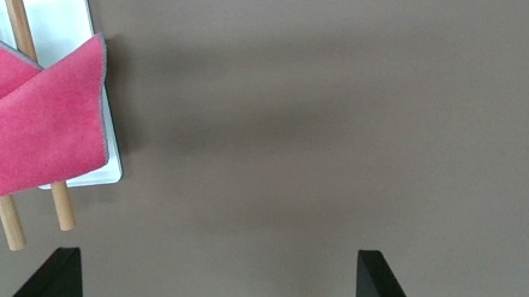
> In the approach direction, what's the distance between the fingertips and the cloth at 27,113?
25 cm
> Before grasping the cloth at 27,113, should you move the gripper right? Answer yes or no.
no
